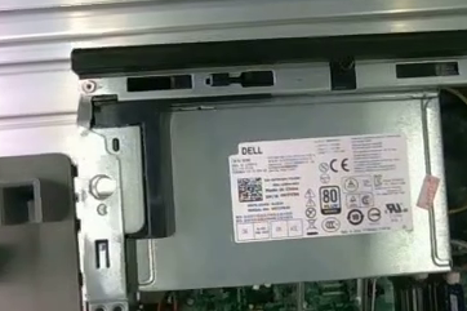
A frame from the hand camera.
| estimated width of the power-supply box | 79 millimetres |
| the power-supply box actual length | 117 millimetres |
